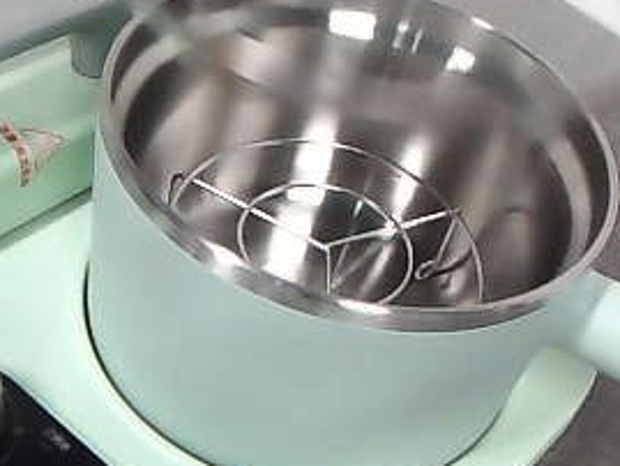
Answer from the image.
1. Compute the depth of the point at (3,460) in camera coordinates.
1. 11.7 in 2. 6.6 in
1
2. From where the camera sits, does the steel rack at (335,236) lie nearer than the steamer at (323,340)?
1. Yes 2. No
2
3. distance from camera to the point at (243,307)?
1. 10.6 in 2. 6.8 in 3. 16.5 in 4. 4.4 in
1
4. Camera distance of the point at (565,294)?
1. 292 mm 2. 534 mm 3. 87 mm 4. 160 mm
1
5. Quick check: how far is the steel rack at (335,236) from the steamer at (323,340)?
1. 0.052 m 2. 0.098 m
2
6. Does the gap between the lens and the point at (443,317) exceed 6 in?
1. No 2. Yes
2
